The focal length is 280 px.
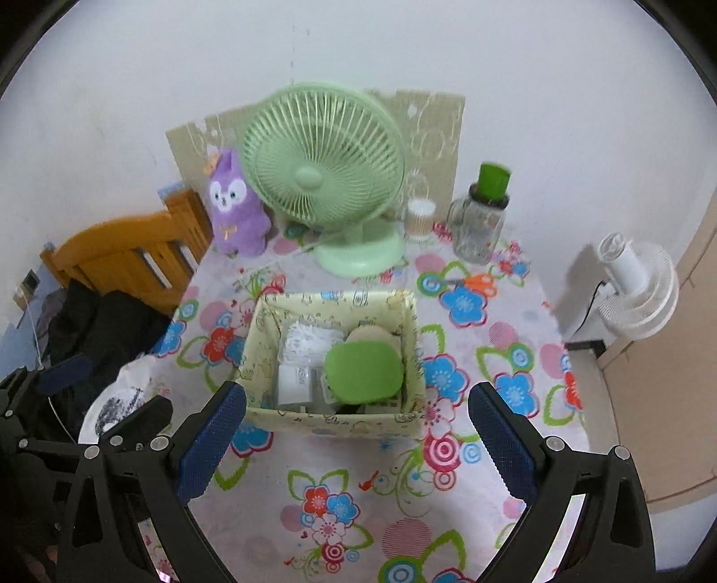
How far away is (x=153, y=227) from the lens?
0.540 metres

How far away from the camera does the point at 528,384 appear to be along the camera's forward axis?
0.338 meters

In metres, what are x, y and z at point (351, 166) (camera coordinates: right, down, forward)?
(-0.005, -0.156, 0.279)

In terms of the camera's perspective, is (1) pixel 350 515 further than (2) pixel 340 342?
No

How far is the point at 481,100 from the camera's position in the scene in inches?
14.15

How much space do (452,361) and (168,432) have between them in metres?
0.444

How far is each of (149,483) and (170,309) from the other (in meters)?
0.998

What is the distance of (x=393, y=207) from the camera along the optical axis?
22.22 inches

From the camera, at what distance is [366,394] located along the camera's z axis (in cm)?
29.3

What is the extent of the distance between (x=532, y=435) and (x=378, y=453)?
27.6 cm

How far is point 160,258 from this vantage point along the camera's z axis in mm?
634

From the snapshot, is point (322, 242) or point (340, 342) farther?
point (322, 242)

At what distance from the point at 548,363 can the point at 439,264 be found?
26.5 centimetres

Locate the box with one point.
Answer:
[334, 415]

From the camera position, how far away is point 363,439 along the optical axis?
1.041ft

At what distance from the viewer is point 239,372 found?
0.277 m

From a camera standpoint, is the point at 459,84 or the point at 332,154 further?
the point at 459,84

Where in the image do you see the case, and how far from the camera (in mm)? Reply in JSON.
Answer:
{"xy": [364, 370], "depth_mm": 309}

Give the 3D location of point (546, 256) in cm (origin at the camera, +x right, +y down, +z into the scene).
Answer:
(53.9, -14.3, 63.6)
